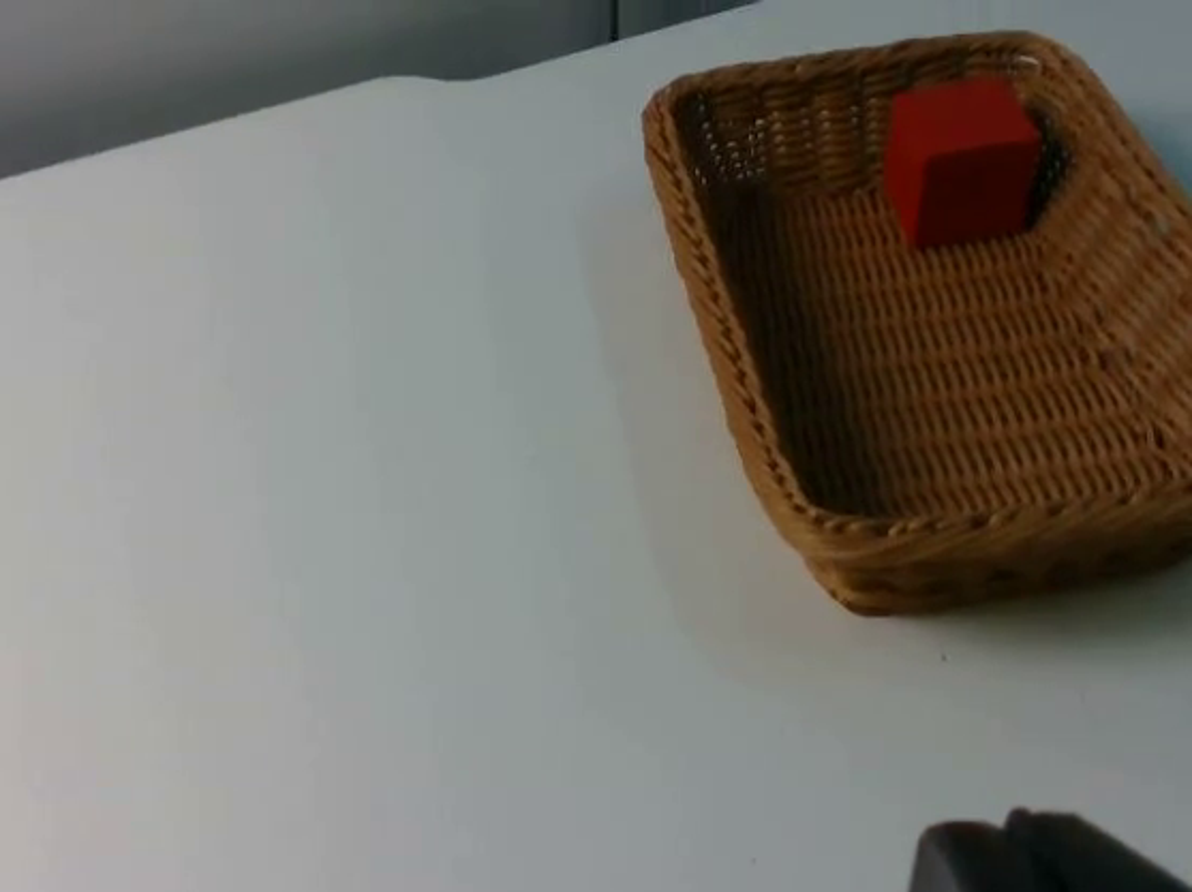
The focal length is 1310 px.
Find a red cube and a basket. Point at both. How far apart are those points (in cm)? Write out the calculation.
Red cube: at (961, 161), depth ≈ 55.7 cm
Basket: at (961, 418), depth ≈ 52.9 cm
Difference across the image ≈ 11.1 cm
Depth difference = 55.7 − 52.9 = 2.8 cm
Distance = √(difference across the image² + depth difference²) = √(11.1² + 2.8²) = 11.4 cm
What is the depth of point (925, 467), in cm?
51.6
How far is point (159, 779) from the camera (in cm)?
46.5
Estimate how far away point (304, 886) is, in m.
0.43
